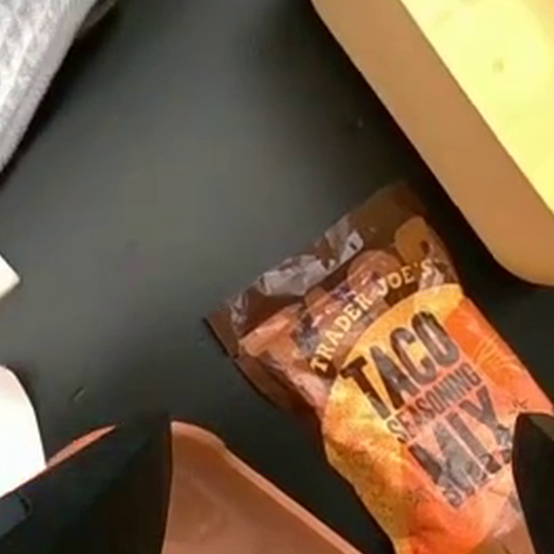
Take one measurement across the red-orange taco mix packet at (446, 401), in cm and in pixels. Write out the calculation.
Actual size ≈ 6.5 cm
Endpoints: (341, 476), (514, 354)
Size in the image = √((514 − 341)² + (476 − 354)²) = 212 px
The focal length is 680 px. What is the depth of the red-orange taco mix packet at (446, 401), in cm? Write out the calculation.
Depth = focal length × actual size / size in the image = 680 × 6.5 / 212 = 20.8 cm
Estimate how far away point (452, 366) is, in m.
0.206
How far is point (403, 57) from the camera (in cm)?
17.6
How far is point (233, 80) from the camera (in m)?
0.212
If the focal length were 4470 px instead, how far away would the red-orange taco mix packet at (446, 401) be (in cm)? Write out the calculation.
Depth = focal length × actual size / size in the image = 4470 × 6.5 / 212 = 137.1 cm
